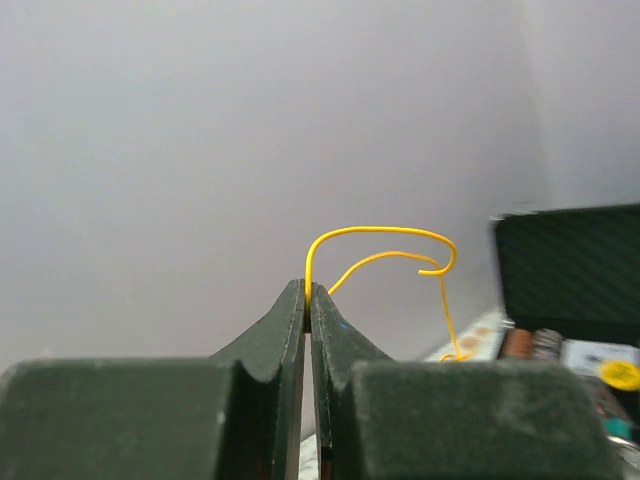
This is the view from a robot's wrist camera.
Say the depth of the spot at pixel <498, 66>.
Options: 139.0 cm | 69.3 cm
69.3 cm
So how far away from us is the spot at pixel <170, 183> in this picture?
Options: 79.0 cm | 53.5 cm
53.5 cm
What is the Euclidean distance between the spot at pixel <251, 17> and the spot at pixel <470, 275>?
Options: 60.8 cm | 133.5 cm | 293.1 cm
60.8 cm
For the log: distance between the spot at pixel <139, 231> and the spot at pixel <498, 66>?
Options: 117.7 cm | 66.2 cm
66.2 cm
